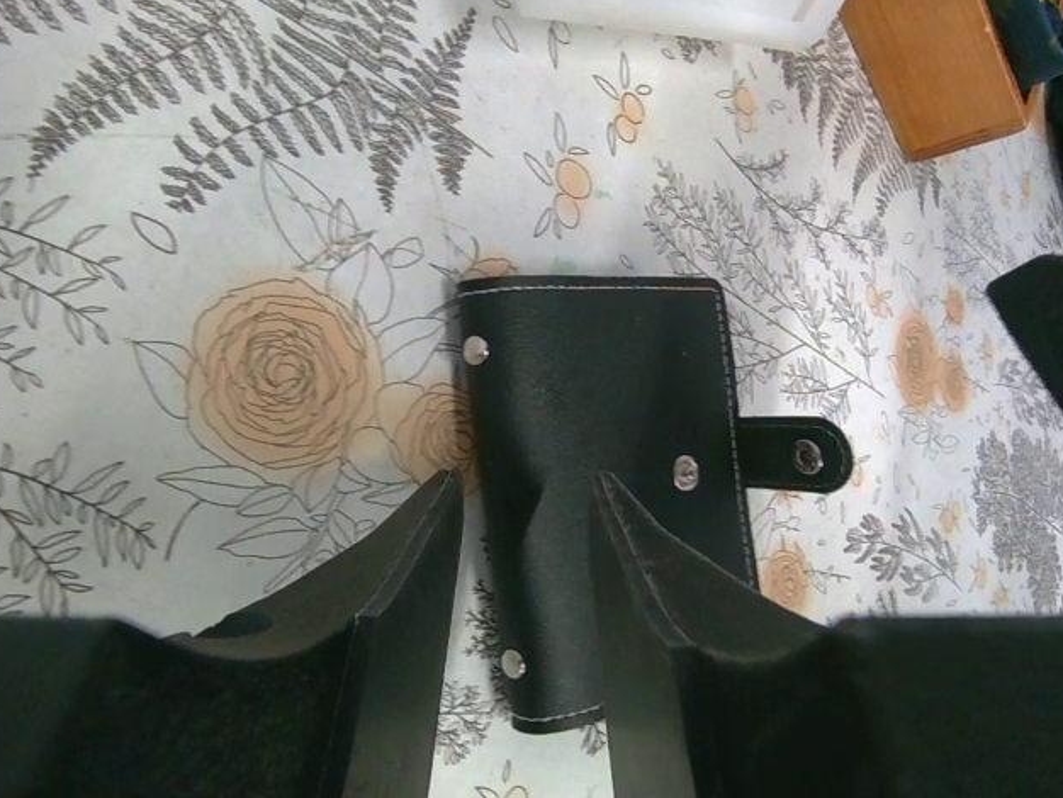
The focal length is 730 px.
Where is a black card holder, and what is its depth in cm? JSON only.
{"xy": [595, 352], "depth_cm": 17.8}
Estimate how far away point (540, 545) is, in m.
0.166
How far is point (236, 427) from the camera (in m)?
0.141
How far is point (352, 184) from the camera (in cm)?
15.9
